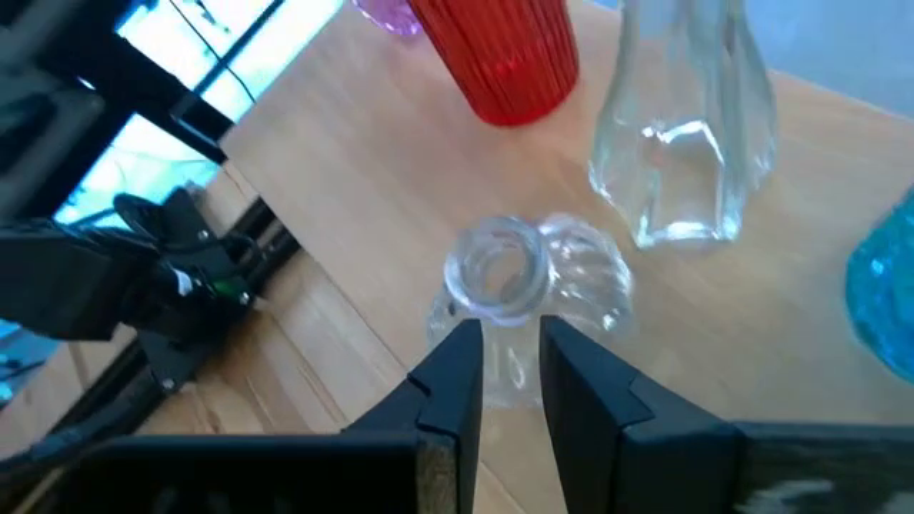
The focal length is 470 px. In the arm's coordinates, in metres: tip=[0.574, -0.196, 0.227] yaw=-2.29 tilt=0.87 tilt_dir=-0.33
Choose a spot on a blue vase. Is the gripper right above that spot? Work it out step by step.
Blue vase: at (880, 266)
Going straight down, the gripper lands at: (579, 386)
Gap right in the picture ≈ 0.092 m
Gap up in the picture ≈ 0.024 m
Picture right, in the arm's axes = (cos(yaw), sin(yaw)) = (cos(-2.29), sin(-2.29)) = (-0.659, -0.752)
Picture up, in the arm's axes = (-sin(yaw), cos(yaw)) = (0.752, -0.659)
Move = gap right * picture right + gap up * picture up = 0.092 * (-0.659, -0.752) + 0.024 * (0.752, -0.659) = (-0.043, -0.085) m
New position = tip + move = (0.574, -0.196) + (-0.043, -0.085) = (0.531, -0.281) m
Length of the move = sqrt((-0.043)^2 + (-0.085)^2) = 0.095 m
Lined up (within 0.02 m)? 0.095 >= 0.02, so no
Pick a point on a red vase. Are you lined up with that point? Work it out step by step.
Red vase: at (503, 40)
Going straight down, the gripper lands at: (579, 386)
Gap right in the picture ≈ -0.006 m
Gap up in the picture ≈ 0.124 m
Picture right, in the arm's axes = (cos(yaw), sin(yaw)) = (cos(-2.29), sin(-2.29)) = (-0.659, -0.752)
Picture up, in the arm's axes = (-sin(yaw), cos(yaw)) = (0.752, -0.659)
Move = gap right * picture right + gap up * picture up = -0.006 * (-0.659, -0.752) + 0.124 * (0.752, -0.659) = (0.097, -0.077) m
New position = tip + move = (0.574, -0.196) + (0.097, -0.077) = (0.671, -0.273) m
Length of the move = sqrt(0.097^2 + (-0.077)^2) = 0.124 m
Lined up (within 0.02 m)? 0.124 >= 0.02, so no
